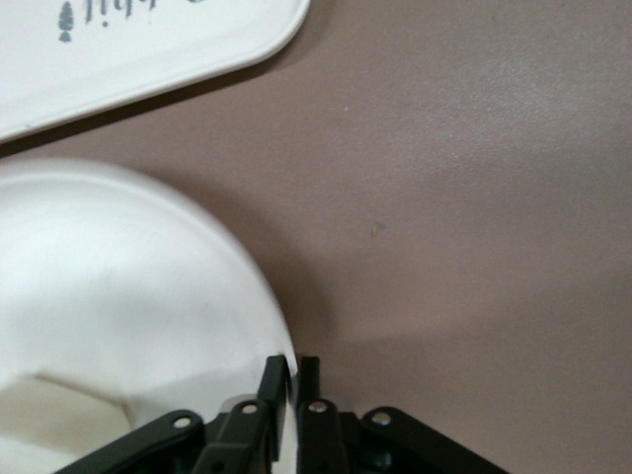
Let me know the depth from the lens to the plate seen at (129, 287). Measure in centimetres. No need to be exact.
Approx. 17 centimetres

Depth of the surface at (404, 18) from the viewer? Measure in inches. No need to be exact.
Approx. 6 inches

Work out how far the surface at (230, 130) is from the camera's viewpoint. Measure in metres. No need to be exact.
Approx. 0.17 metres

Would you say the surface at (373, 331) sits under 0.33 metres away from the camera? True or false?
True

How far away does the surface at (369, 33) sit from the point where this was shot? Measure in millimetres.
Approx. 159 millimetres

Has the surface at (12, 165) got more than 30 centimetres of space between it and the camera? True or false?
False

